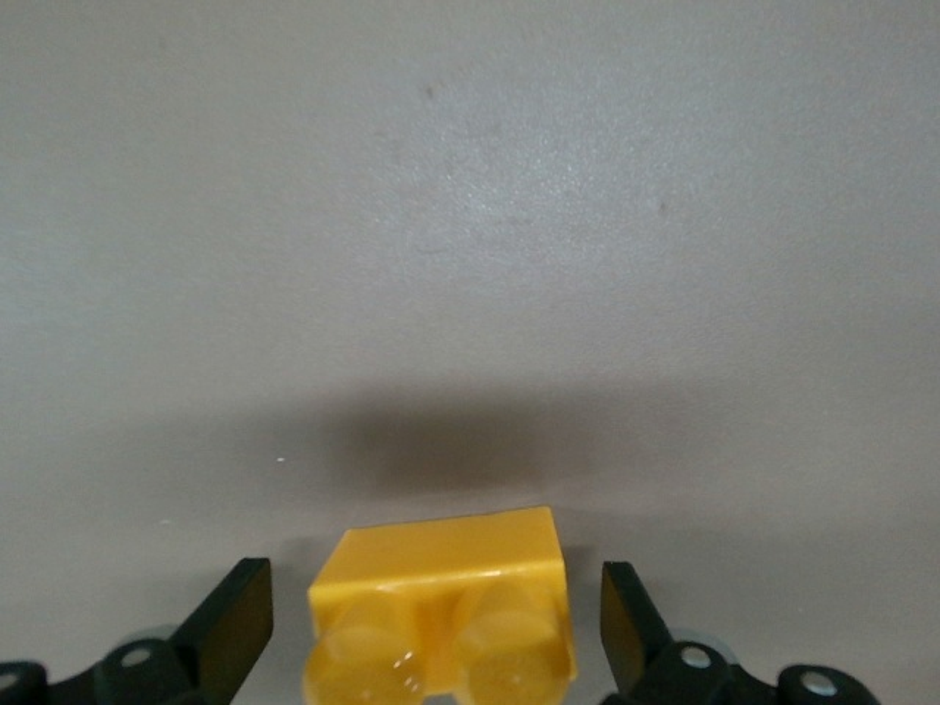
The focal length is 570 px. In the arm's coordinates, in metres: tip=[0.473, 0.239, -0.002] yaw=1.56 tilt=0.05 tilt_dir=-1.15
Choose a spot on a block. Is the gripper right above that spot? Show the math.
Block: pixel (441, 610)
Spot straight below the gripper: (438, 574)
Error right in the picture ≈ 0.004 m
Error up in the picture ≈ 0.006 m (as if seen from straight overhead; perspective puts the point's pixel below the landing spot)
Picture right, in the arm's axes = (cos(yaw), sin(yaw)) = (cos(1.56), sin(1.56)) = (0.011, 1.000)
Picture up, in the arm's axes = (-sin(yaw), cos(yaw)) = (-1.000, 0.011)
Move = error right * picture right + error up * picture up = 0.004 * (0.011, 1.000) + 0.006 * (-1.000, 0.011) = (-0.006, 0.004) m
Target = tip + move = (0.473, 0.239) + (-0.006, 0.004) = (0.467, 0.243) m
Length of the move = sqrt((-0.006)^2 + 0.004^2) = 0.007 m
Lined up (within 0.02 m)? 0.007 < 0.02, so yes
